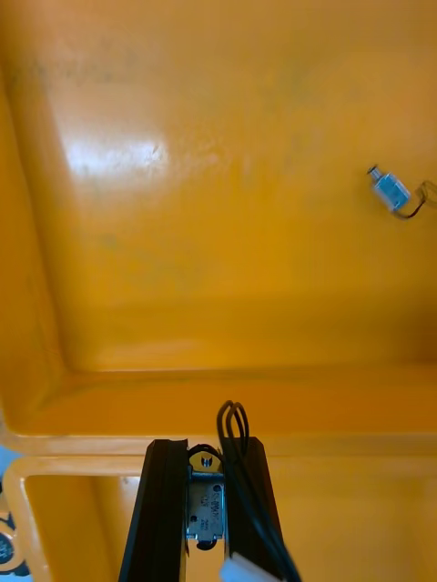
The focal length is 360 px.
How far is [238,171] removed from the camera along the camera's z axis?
0.23 metres

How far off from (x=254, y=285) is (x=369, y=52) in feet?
0.50

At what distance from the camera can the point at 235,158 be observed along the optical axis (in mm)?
223

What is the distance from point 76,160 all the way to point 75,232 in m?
0.05

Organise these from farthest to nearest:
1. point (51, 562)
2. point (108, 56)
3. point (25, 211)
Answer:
point (51, 562) → point (25, 211) → point (108, 56)

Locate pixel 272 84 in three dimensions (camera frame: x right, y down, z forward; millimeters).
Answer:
(37, -117, 209)

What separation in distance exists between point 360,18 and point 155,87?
0.12m

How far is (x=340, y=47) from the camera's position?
0.658 feet

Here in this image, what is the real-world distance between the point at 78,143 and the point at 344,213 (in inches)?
6.92

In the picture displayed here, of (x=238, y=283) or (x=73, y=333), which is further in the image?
(x=73, y=333)

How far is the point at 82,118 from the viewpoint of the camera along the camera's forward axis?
22.5cm

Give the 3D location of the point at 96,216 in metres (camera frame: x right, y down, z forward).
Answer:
(-0.076, -0.044, 0.242)

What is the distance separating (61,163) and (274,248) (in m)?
0.15

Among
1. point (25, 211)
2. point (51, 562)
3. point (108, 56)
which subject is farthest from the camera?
point (51, 562)

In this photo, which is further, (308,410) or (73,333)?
(73,333)

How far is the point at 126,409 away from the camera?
0.23 m

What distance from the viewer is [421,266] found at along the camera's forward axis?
0.23 metres

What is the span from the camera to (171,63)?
21.1 centimetres

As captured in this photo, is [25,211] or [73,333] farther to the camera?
[73,333]

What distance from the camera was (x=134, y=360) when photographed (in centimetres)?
26.9

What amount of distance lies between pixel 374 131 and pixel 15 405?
282 millimetres

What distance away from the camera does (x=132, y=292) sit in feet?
0.83

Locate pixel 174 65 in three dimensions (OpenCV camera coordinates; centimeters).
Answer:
(-2.1, -12.9, 21.1)
